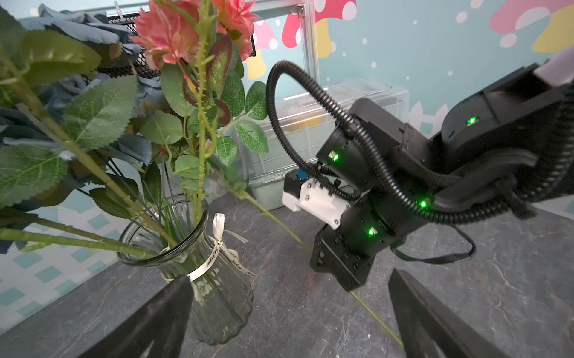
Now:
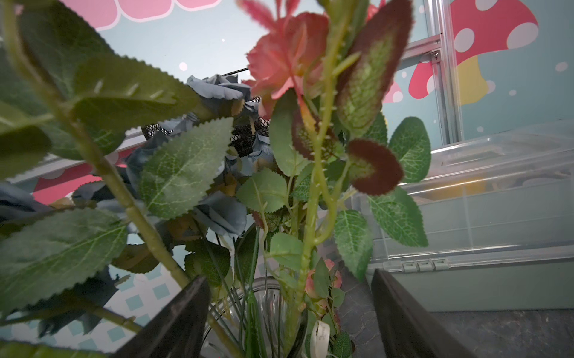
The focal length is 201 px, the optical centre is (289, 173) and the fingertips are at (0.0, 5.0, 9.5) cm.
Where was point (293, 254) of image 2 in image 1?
[193, 168]
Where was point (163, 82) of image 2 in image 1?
[73, 47]
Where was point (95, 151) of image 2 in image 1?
[34, 102]
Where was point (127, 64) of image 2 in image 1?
[45, 35]
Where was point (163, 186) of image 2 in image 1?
[87, 125]
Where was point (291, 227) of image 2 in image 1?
[189, 152]
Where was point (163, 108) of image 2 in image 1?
[74, 66]
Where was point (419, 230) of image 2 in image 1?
[265, 145]
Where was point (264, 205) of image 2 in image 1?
[166, 138]
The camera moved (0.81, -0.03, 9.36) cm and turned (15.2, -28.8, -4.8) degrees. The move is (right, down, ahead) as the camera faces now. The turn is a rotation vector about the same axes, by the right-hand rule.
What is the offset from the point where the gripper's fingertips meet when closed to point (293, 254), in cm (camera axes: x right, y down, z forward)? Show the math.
Same point in image 1: (193, 168)
Lens distortion: small, but non-square pixels can throw off triangulation
Estimated depth ≈ 13.1 cm
Right of the camera ≈ 0.2 cm
Down from the camera ≈ 4.9 cm
From the fingertips = (right, down, depth) - fingertips = (0.2, 4.9, 13.1) - (0.0, 5.0, 9.5) = (0.2, -0.1, 3.6) cm
Between the fingers? no
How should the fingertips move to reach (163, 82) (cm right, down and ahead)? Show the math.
Same point in image 1: (73, 47)
Lens distortion: small
With the camera's turn undone = (73, 47) rotated by (-15.2, 28.8, 4.8) degrees = (238, 127)
Shift in x = 238 - 163 = 75 px
Pixels from centre = 238 - 289 = -51 px
Depth = (focal length * move right - pixels from centre * move ahead) / shift = (201 * 0.81 - (-51) * 9.36) / 75 = (162.81 - (-477.36)) / 75 = 640.17 / 75 = 8.5 cm
Right of the camera ≈ -5.4 cm
Down from the camera ≈ -3.6 cm
From the fingertips = (right, down, depth) - fingertips = (-5.4, -3.6, 8.5) - (0.0, 5.0, 9.5) = (-5.4, -8.6, -1.0) cm
Between the fingers? no
